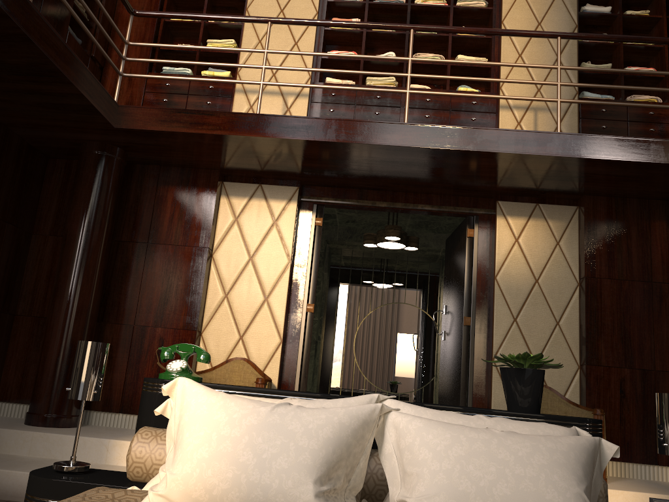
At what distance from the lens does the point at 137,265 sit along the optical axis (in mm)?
4248

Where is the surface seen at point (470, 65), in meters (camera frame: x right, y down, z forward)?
(1.12, -1.52, 4.76)

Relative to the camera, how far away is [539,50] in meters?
4.60

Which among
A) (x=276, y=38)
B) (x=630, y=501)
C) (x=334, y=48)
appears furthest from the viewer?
(x=334, y=48)

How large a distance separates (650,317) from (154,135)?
360 centimetres

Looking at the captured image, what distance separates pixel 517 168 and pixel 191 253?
2372 mm

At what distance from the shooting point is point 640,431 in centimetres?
383

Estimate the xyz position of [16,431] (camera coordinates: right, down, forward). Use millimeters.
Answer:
(-1852, 1053, 3376)

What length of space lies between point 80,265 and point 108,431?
1.10 metres

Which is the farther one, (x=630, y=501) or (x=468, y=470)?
(x=630, y=501)

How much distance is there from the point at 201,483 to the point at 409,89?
3.15m

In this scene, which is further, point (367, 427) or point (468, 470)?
point (367, 427)

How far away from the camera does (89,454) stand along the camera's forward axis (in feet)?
10.9

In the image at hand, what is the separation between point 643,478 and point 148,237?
3.78 metres

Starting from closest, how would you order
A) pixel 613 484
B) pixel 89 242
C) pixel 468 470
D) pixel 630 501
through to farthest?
pixel 468 470 → pixel 630 501 → pixel 613 484 → pixel 89 242

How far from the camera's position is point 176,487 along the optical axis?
3.79 feet

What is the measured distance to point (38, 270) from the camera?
14.0 ft

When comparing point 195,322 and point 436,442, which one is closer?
point 436,442

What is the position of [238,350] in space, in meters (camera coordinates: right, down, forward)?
(-0.69, 0.72, 4.16)

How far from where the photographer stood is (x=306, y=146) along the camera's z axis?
3817 millimetres

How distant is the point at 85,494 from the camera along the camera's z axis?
1420mm

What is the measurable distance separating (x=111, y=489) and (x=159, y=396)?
0.48m

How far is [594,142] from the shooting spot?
363 cm
